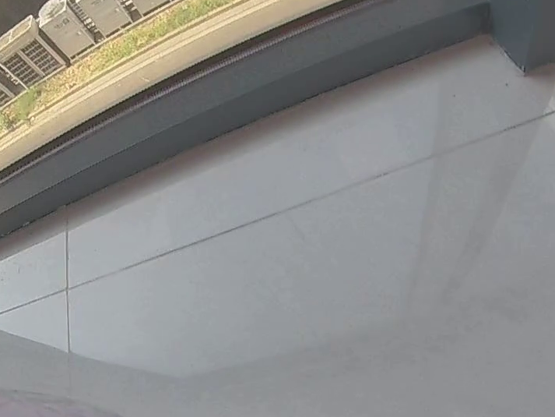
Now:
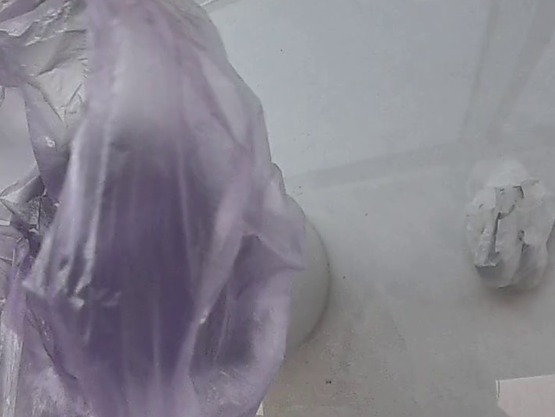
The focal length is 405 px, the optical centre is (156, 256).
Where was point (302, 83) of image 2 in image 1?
[240, 367]
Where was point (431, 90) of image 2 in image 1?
[378, 378]
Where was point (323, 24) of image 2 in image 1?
[263, 300]
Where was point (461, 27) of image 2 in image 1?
[410, 304]
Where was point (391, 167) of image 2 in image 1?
out of view
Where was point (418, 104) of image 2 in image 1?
[364, 395]
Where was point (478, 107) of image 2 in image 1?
[428, 396]
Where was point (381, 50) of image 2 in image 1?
[324, 333]
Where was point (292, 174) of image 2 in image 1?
out of view
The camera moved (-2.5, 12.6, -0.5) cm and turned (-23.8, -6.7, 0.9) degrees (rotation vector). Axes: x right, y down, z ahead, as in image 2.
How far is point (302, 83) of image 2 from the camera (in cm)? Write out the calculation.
Match in image 1: (240, 367)
Lens distortion: too large to triangulate
Depth by eye ≈ 39.7 cm
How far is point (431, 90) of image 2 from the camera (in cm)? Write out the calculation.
Match in image 1: (378, 378)
Lens distortion: too large to triangulate
Depth by eye ≈ 32.0 cm
